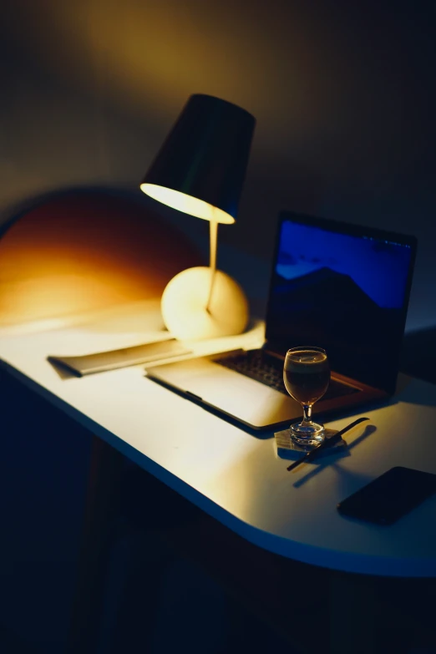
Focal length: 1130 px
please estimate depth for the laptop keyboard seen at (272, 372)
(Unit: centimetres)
162.1
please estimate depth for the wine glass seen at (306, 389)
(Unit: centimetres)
136.7
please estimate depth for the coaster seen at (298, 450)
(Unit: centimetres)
134.8
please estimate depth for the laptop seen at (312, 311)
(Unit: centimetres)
167.4
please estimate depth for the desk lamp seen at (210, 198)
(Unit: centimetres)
166.4
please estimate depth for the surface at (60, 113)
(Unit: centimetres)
192.2
